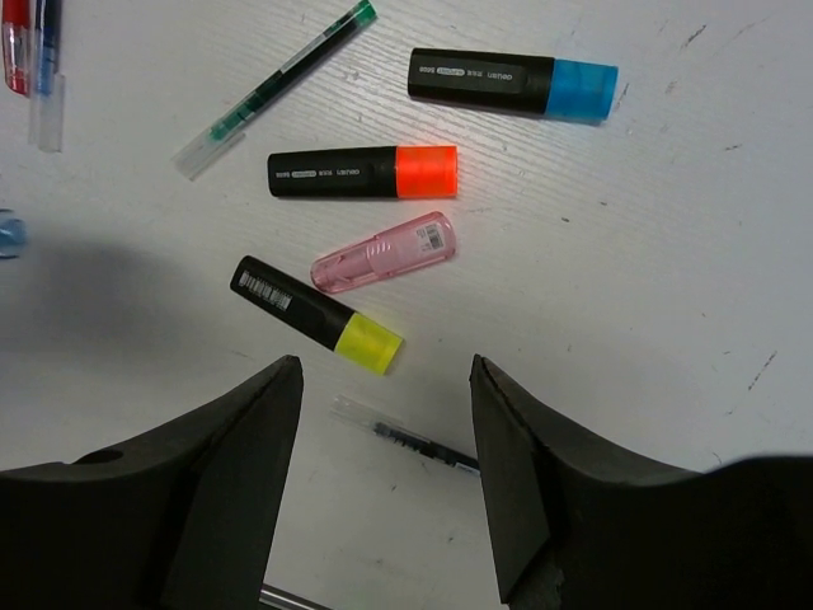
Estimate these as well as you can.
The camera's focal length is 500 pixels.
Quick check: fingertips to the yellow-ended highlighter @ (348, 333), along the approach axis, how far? About 9 centimeters.
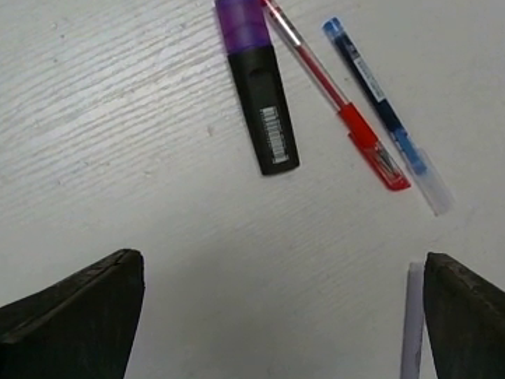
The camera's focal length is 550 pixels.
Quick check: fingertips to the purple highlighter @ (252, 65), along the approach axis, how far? About 18 centimeters.
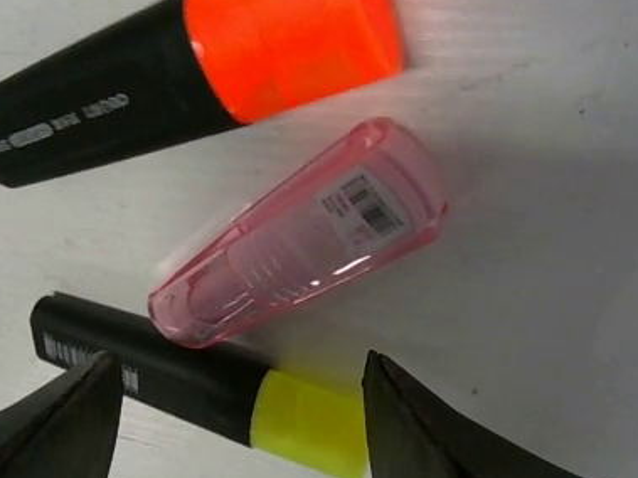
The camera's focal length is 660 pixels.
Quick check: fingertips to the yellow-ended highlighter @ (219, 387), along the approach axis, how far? About 1 centimeter.
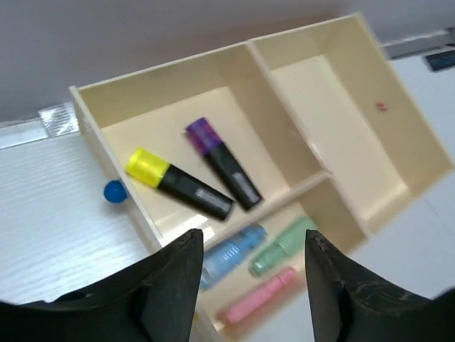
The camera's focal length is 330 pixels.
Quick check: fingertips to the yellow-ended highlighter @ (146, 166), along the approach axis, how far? About 13 centimeters.
